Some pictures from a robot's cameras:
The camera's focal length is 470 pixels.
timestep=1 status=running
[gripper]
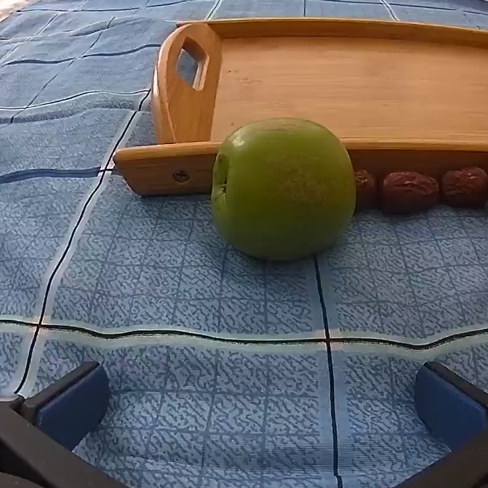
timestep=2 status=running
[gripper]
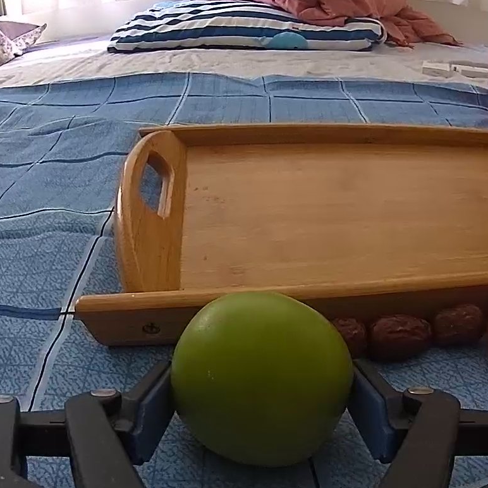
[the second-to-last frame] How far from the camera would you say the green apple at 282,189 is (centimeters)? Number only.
16.7
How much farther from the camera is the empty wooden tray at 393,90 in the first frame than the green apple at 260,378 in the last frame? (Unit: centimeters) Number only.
19.0
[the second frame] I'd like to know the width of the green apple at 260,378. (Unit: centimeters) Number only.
5.1
